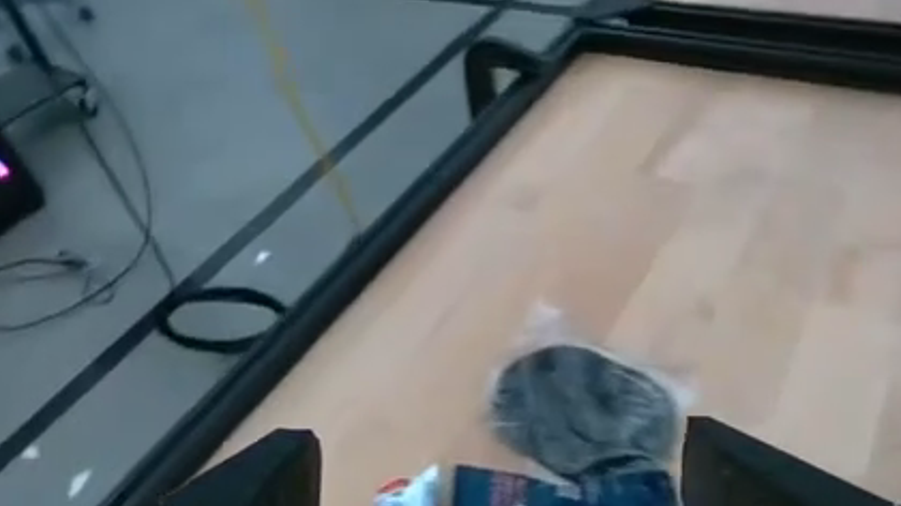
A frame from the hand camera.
Operator: Looking at the wrist camera feed, what's the up/down separation between the dark blue tube seen at (569, 504) and the gripper's pointing line? Round it.
Robot: 12 cm down.
Operator: Would you say the dark blue tube seen at (569, 504) is left or right of the gripper?
Robot: Right.
Operator: How far forward must the end effector still travel before its fingertips draw level with the dark blue tube seen at (569, 504)? Round it.
Robot: Roughly 16 cm.
